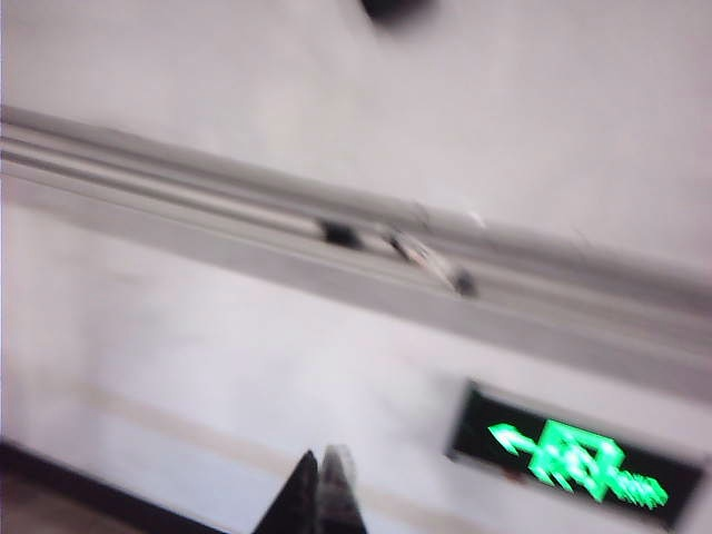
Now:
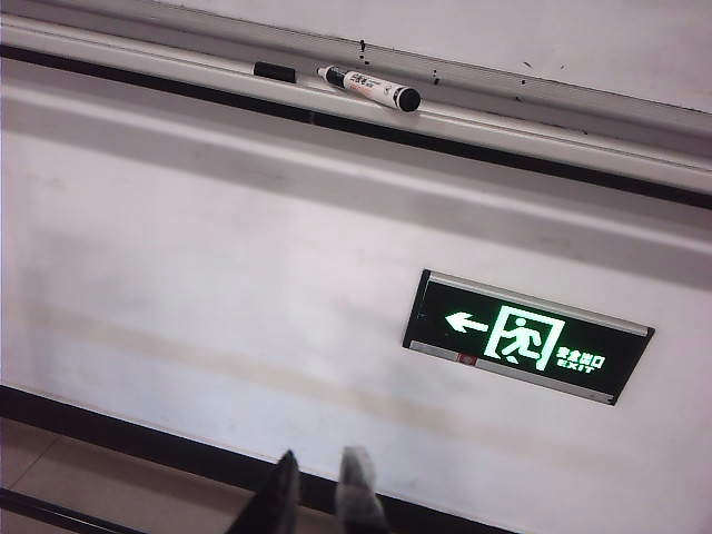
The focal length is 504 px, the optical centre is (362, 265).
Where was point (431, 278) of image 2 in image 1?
[476, 390]
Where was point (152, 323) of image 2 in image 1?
[198, 413]
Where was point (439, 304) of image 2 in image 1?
[485, 417]
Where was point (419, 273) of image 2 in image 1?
[465, 384]
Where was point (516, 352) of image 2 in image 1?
[566, 474]
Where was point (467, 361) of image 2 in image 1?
[514, 478]
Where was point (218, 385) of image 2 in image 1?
[256, 480]
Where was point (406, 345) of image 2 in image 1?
[447, 454]
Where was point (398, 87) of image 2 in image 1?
[455, 266]
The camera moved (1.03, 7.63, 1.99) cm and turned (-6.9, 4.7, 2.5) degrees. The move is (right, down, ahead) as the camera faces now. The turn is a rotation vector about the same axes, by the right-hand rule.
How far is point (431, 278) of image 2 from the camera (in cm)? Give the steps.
Same point in image 1: (476, 390)
Lens distortion: small
With the camera's turn undone = (476, 390) rotated by (6.9, -4.7, -2.5) degrees = (435, 322)
Parallax in y = 322 - 278 = 44 px
Pixels from centre = 322 - 265 = 57 px
Depth = (focal length * move down - pixels from centre * move ahead) / parallax = (504 * 7.63 - 57 * 1.99) / 44 = (3845.52 - 113.43) / 44 = 3732.09 / 44 = 84.8 cm
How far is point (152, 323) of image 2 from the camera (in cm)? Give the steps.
Same point in image 1: (198, 413)
Lens distortion: small
With the camera's turn undone = (198, 413) rotated by (6.9, -4.7, -2.5) degrees = (162, 360)
Parallax in y = 360 - 323 = 37 px
Pixels from centre = 360 - 265 = 95 px
Depth = (focal length * move down - pixels from centre * move ahead) / parallax = (504 * 7.63 - 95 * 1.99) / 37 = (3845.52 - 189.05) / 37 = 3656.47 / 37 = 98.8 cm
